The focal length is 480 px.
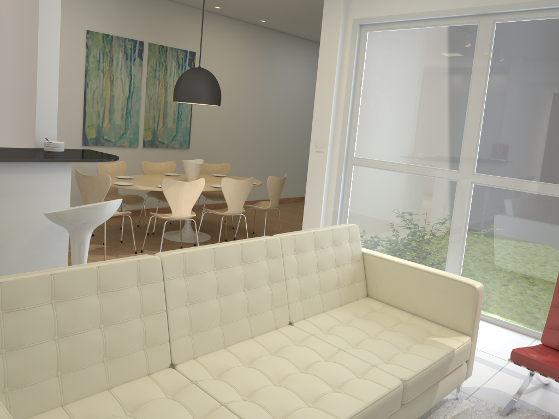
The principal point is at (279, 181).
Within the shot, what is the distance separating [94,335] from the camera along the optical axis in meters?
1.93

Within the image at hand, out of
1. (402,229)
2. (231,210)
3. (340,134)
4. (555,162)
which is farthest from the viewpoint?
(231,210)

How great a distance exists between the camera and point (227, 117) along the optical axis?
8181mm

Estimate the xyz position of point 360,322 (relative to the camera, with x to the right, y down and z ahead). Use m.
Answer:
(0.48, 0.83, 2.85)

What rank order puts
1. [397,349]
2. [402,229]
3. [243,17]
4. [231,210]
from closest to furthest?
[397,349], [402,229], [231,210], [243,17]

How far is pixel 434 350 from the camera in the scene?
8.46 ft

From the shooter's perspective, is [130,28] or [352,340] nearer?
[352,340]

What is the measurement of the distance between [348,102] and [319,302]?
9.02 feet

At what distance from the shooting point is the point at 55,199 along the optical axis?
3.21m

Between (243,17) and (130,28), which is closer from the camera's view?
(130,28)

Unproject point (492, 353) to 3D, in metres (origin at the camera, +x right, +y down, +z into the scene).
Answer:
(1.59, 1.29, 3.62)

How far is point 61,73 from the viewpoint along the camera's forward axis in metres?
6.13

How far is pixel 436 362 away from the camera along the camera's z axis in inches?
97.1

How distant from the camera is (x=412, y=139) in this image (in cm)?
470

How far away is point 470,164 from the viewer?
14.1ft

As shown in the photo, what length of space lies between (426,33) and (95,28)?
4240 mm

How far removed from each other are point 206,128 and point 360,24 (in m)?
3.58

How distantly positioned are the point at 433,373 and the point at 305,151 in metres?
7.51

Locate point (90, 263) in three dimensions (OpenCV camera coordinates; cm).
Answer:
(-79, 34, 201)

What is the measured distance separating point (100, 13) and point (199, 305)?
17.4ft

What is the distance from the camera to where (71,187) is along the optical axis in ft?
21.1

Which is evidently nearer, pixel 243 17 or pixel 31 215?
pixel 31 215

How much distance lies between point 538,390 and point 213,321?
224 cm
